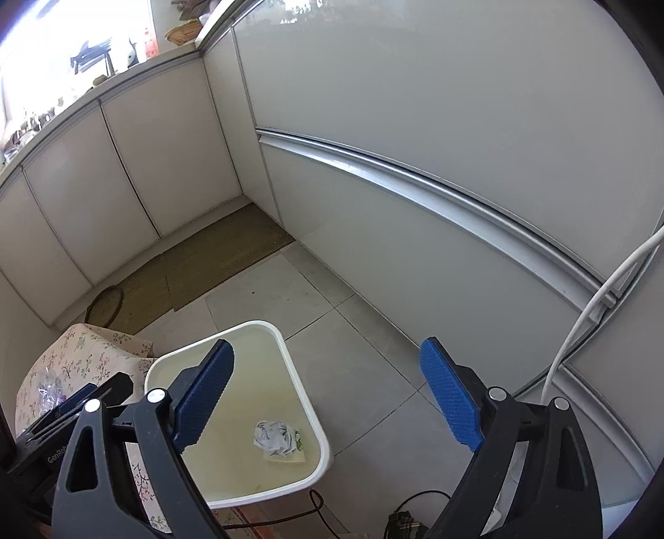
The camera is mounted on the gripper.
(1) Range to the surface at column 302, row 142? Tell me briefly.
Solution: 40.8 centimetres or so.
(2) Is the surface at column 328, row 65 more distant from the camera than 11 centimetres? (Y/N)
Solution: Y.
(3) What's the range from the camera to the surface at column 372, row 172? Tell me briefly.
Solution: The depth is 31.7 centimetres.
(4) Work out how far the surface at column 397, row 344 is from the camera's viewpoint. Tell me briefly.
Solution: About 55.9 centimetres.
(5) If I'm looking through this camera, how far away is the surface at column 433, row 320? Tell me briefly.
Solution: 36.9 centimetres or so.
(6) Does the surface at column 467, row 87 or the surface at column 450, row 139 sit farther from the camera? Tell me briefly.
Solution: The surface at column 450, row 139 is farther.
